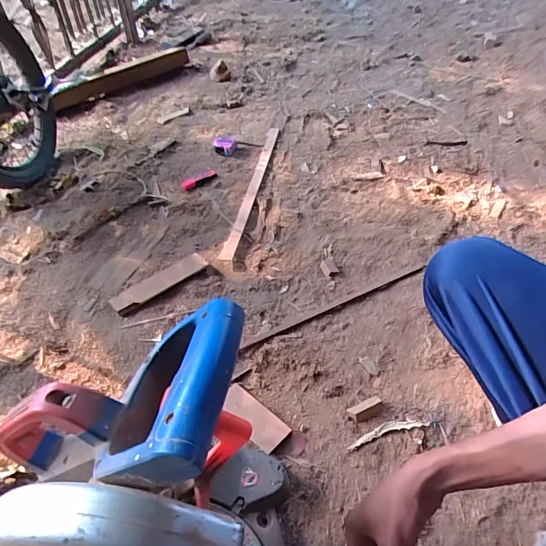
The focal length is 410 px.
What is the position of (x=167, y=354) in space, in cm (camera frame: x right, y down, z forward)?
(-9.1, 7.1, 35.8)

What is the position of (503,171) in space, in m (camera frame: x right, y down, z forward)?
(0.664, -0.290, 1.187)

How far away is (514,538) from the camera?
0.51 meters

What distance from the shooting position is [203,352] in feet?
0.97

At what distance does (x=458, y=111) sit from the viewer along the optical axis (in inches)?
56.81

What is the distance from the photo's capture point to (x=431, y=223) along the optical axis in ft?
3.31

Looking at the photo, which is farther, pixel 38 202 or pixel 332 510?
pixel 38 202

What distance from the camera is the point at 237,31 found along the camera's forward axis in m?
1.96

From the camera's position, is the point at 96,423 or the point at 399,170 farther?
the point at 399,170

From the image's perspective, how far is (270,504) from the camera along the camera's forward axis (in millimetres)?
541

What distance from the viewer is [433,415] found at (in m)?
0.64

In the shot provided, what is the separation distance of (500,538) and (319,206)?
0.77 meters

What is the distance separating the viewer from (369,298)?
32.80 inches

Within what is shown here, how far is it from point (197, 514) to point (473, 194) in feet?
3.56

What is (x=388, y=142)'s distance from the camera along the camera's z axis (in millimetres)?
1294

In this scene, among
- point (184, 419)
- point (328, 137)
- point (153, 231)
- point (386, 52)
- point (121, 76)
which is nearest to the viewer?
point (184, 419)

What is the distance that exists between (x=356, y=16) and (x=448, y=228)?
1731mm

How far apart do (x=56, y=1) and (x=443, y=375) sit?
5.971ft

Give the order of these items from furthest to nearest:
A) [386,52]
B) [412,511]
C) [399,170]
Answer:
1. [386,52]
2. [399,170]
3. [412,511]

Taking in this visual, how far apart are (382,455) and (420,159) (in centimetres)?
89.8

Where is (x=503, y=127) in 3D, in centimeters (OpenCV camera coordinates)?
(76.0, -47.8, 136.5)

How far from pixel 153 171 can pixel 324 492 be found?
35.73 inches

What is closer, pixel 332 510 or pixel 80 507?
pixel 80 507
